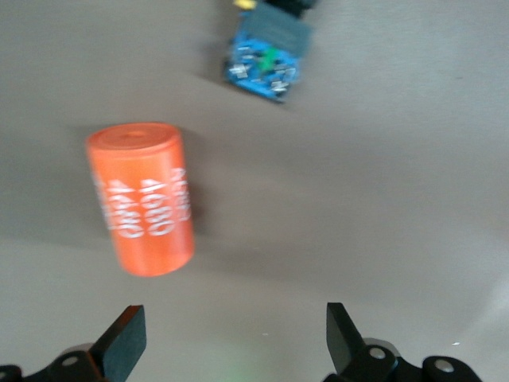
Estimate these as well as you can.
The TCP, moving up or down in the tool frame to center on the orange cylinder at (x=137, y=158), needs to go 8.1 cm up.
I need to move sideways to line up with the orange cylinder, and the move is 4.9 cm left.
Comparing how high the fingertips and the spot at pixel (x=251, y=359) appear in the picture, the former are higher.
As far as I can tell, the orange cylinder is 15.2 cm from the camera.
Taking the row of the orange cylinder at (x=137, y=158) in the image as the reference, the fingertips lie below it.
